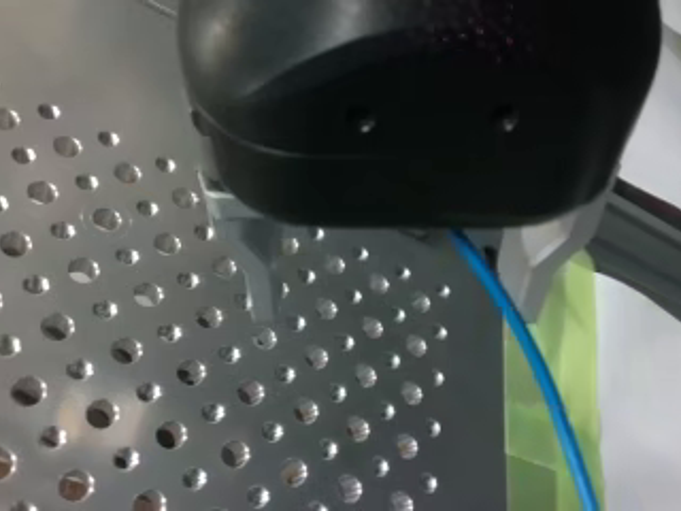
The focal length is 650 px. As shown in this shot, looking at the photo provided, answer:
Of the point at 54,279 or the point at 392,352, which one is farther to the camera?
the point at 392,352

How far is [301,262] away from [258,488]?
0.082 meters

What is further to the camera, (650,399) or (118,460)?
(650,399)

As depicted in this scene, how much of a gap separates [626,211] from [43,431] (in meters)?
0.329

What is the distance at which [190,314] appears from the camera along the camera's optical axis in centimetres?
20.8

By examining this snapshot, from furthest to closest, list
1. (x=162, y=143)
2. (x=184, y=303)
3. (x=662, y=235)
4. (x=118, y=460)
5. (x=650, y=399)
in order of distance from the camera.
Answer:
(x=662, y=235)
(x=650, y=399)
(x=162, y=143)
(x=184, y=303)
(x=118, y=460)

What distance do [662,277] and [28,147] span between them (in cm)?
32.8

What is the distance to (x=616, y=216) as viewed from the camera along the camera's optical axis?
0.371 meters

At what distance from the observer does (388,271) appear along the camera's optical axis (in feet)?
0.844

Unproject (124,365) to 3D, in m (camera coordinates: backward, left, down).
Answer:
(-0.191, 0.064, 0.032)

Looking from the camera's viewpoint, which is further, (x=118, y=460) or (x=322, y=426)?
(x=322, y=426)

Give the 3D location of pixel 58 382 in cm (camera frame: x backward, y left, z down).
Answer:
(-18.0, 7.8, 3.5)

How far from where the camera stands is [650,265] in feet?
1.204

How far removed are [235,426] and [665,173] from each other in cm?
33.4

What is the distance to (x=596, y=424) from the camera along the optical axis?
0.275 meters

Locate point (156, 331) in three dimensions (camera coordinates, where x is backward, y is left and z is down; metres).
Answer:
(-0.200, 0.057, 0.023)

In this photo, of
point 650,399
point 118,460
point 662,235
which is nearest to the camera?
point 118,460

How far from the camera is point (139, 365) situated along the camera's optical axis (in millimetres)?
193

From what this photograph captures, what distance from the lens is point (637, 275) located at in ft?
1.167

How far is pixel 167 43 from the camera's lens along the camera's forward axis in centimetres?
25.6

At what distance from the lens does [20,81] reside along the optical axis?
217mm

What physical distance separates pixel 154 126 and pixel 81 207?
4.4 centimetres

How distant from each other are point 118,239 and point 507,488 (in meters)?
0.164
